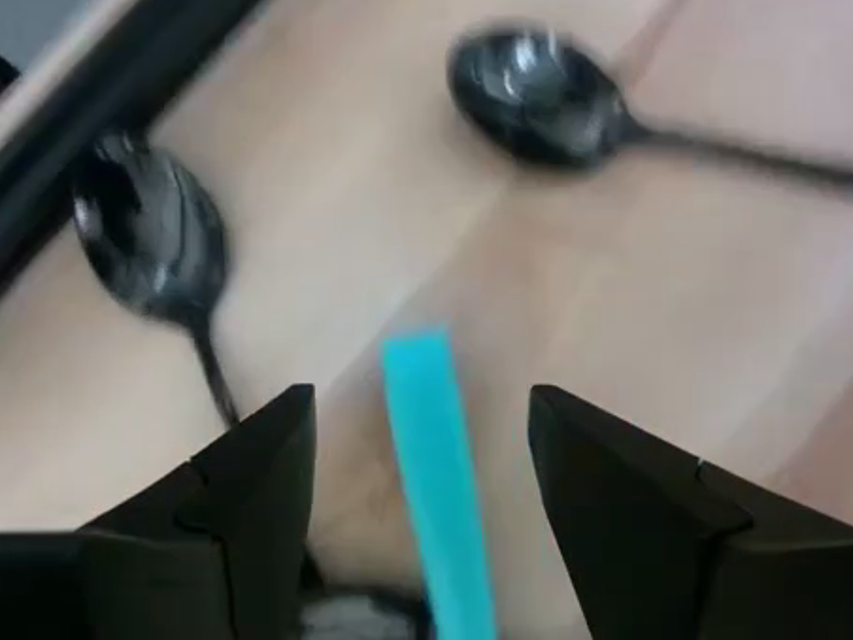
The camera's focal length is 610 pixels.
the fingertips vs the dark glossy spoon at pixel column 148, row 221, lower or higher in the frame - lower
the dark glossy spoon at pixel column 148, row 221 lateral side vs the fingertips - left
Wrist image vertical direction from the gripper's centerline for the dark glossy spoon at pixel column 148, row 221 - up
